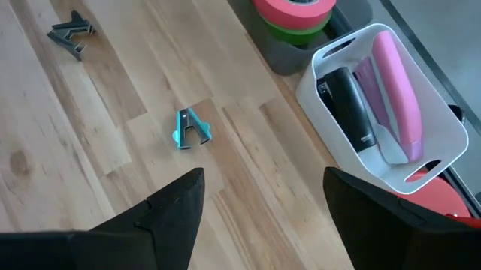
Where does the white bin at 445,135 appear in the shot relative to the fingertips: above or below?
The white bin at 445,135 appears above the fingertips in the shot.

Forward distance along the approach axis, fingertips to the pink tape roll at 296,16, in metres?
About 0.24 metres along the axis.

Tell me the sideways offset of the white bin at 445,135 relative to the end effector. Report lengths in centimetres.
Maybe 25 centimetres right.

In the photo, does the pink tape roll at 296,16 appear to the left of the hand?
No

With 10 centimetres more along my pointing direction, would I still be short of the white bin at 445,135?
Yes

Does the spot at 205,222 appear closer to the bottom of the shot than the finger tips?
Yes.

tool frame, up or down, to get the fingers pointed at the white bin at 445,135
Move down.

